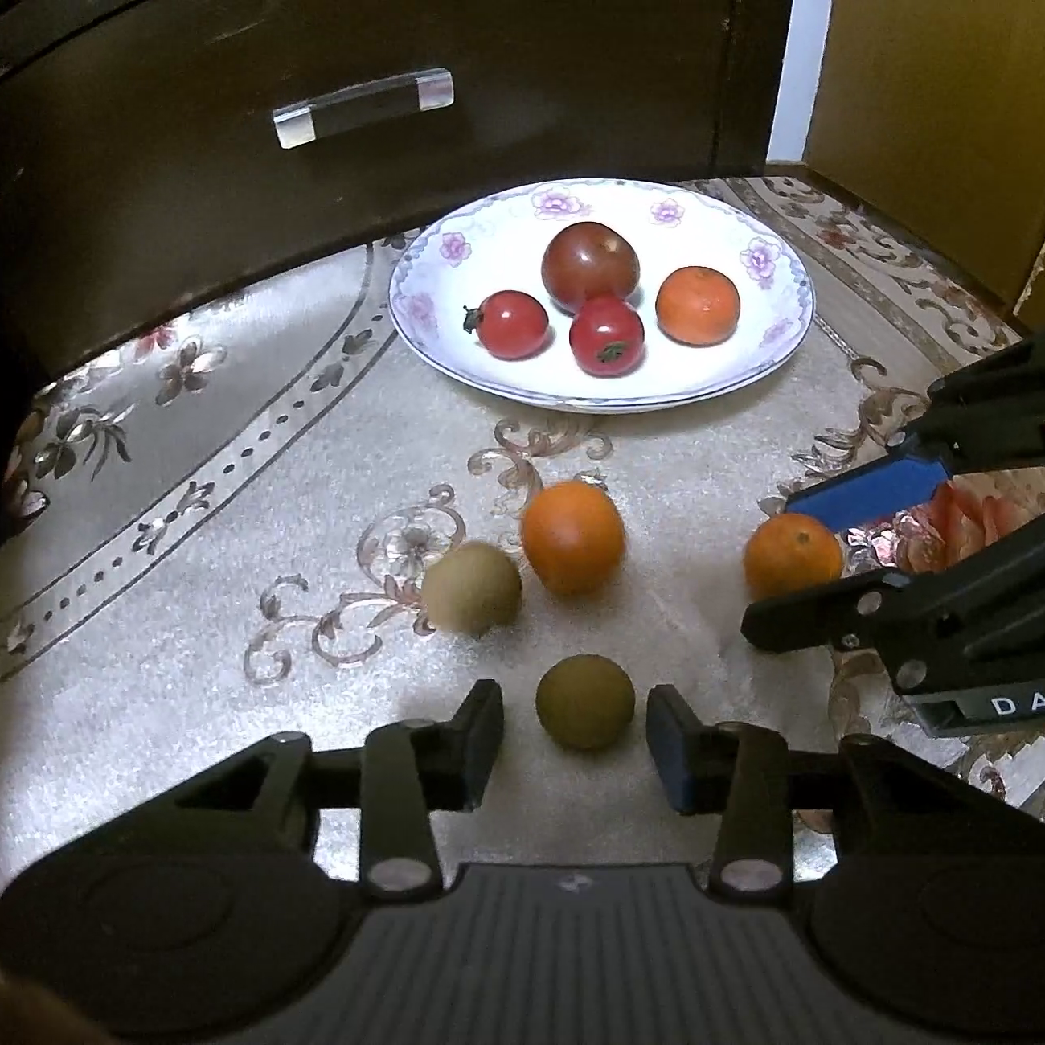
<question>Any idea how wide the kiwi is? Report lengths in centimeters.</question>
<answer>I'd estimate 2.5 cm.</answer>
<question>Which one is more in the foreground, the yellow-tan wall panel or the kiwi?</question>
<answer>The kiwi is closest.</answer>
